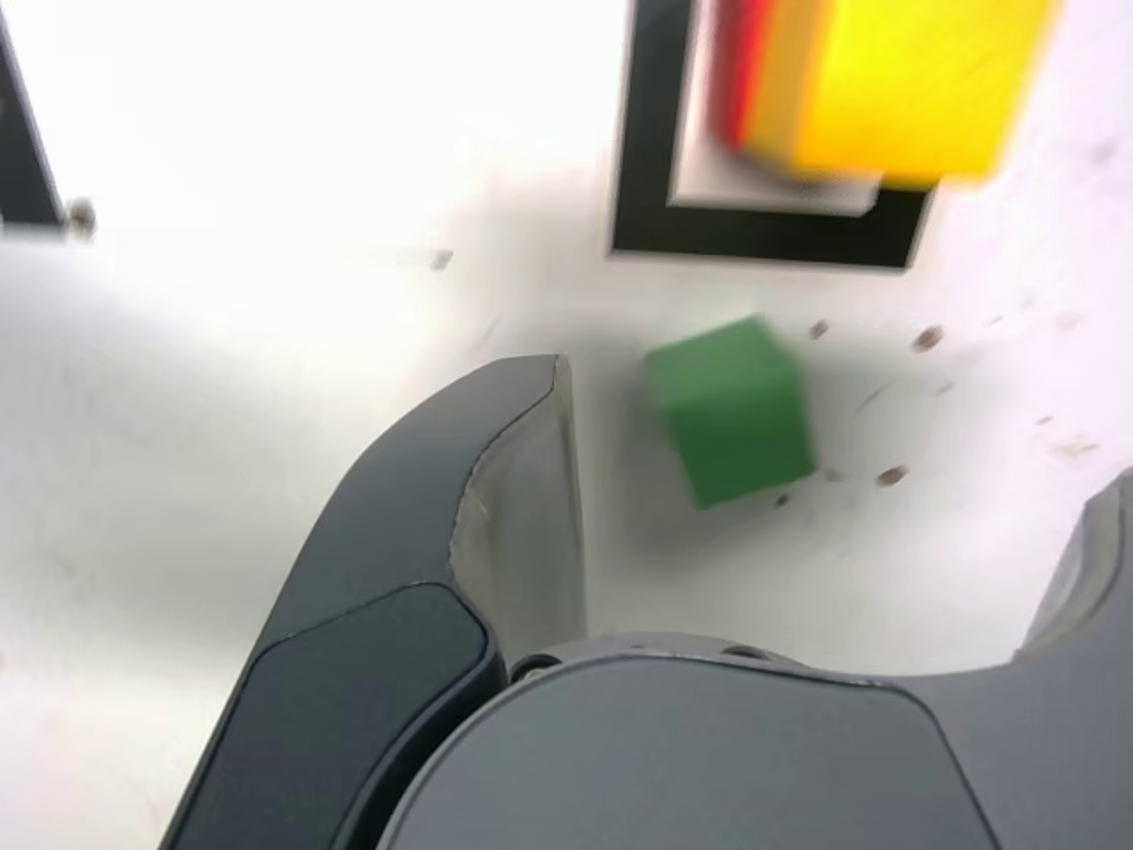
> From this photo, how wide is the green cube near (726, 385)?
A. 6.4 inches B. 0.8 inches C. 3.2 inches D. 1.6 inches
D. 1.6 inches
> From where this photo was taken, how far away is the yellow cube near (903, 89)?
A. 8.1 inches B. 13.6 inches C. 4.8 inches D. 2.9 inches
C. 4.8 inches
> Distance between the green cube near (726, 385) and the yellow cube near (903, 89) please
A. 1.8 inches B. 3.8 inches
B. 3.8 inches
